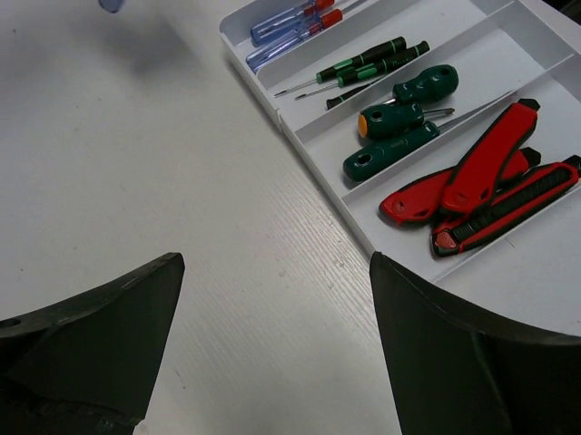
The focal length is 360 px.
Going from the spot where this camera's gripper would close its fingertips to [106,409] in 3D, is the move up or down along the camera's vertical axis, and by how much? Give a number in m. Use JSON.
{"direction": "down", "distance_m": 0.031}

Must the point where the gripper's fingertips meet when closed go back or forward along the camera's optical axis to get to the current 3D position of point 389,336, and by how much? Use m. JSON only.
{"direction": "back", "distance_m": 0.027}

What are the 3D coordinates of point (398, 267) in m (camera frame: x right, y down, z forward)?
(0.038, 0.016, 0.124)

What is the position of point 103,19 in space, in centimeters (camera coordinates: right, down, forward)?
(-24.3, -26.5, 45.8)

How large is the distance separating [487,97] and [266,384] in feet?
1.157

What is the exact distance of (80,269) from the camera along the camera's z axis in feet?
1.181

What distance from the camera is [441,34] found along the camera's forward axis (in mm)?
385

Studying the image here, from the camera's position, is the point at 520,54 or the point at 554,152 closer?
the point at 554,152

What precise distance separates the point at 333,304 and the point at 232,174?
167 millimetres

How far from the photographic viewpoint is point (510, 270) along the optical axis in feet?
1.023

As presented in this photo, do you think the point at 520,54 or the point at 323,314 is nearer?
the point at 323,314

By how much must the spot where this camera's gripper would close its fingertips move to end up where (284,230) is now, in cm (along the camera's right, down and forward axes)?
(0.0, -0.9, 19.7)

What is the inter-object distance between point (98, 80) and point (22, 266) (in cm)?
23.4

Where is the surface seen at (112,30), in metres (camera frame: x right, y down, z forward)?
(-0.229, -0.247, 0.450)

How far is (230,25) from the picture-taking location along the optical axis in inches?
15.31

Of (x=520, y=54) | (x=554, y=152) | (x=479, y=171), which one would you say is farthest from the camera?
(x=520, y=54)

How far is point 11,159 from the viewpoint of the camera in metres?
0.410

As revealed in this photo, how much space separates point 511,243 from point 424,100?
157 millimetres

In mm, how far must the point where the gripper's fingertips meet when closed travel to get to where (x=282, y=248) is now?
192

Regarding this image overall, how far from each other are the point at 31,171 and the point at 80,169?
61 mm

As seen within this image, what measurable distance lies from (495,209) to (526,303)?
0.085m

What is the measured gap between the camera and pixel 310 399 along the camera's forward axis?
0.300 metres

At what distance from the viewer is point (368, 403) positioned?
0.966ft

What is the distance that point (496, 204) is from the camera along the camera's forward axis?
0.309m

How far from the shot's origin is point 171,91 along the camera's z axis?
411 millimetres

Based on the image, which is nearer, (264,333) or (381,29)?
(264,333)

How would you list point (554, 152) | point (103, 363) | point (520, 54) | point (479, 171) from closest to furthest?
point (103, 363) < point (479, 171) < point (554, 152) < point (520, 54)
